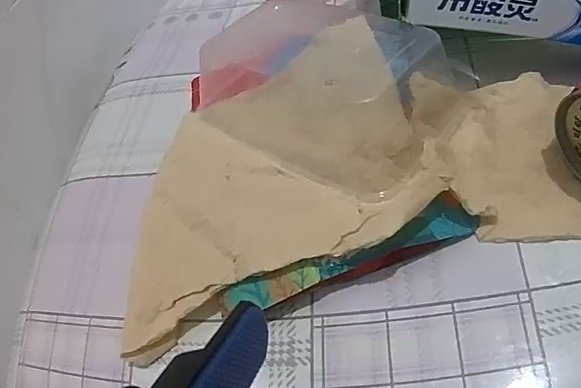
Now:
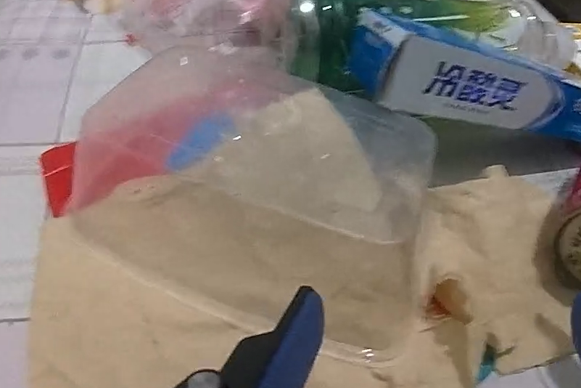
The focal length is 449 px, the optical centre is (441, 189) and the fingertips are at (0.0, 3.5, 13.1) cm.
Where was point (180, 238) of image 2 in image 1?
[262, 119]
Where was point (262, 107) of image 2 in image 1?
[322, 32]
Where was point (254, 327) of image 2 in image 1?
[294, 173]
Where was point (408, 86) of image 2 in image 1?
[422, 5]
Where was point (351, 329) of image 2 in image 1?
[358, 178]
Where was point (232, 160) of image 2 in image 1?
[297, 66]
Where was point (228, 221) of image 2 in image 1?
[292, 107]
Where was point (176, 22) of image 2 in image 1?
out of view
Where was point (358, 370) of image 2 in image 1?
[350, 205]
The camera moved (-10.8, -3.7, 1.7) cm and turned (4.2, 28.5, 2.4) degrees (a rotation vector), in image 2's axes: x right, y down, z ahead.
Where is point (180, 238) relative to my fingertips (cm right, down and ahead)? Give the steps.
Match in image 1: (262, 119)
Lens distortion: noticeable, but triangulation still works here
Corrected for the turn = (262, 119) rotated by (-4.2, -28.5, -2.4) degrees = (-98, 146)
Shift in x = -98 − 180 = -278 px
Pixels from centre = -98 − 441 = -539 px
Depth = (focal length × move right − pixels from centre × move ahead) ÷ shift = (449 × (-10.8) − (-539) × 1.7) ÷ (-278) = (-4849.2 − (-916.3)) ÷ (-278) = -3932.9 ÷ (-278) = 14.1 cm
Right of the camera ≈ -9.4 cm
Down from the camera ≈ 1.8 cm
From the fingertips = (right, down, depth) − fingertips = (-9.4, 1.8, 14.1) − (0.0, 3.5, 13.1) = (-9.4, -1.7, 1.0) cm
Is that point where the fingertips would close? no
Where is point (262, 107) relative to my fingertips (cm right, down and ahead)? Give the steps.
Match in image 1: (322, 32)
Lens distortion: noticeable, but triangulation still works here
Corrected for the turn = (322, 32) rotated by (-4.2, -28.5, -2.4) degrees = (17, 36)
Shift in x = 17 − 262 = -245 px
Pixels from centre = 17 − 441 = -424 px
Depth = (focal length × move right − pixels from centre × move ahead) ÷ shift = (449 × (-10.8) − (-424) × 1.7) ÷ (-245) = (-4849.2 − (-720.8)) ÷ (-245) = -4128.4 ÷ (-245) = 16.9 cm
Right of the camera ≈ -7.3 cm
Down from the camera ≈ -3.3 cm
From the fingertips = (right, down, depth) − fingertips = (-7.3, -3.3, 16.9) − (0.0, 3.5, 13.1) = (-7.3, -6.8, 3.8) cm
Is that point where the fingertips would close? no
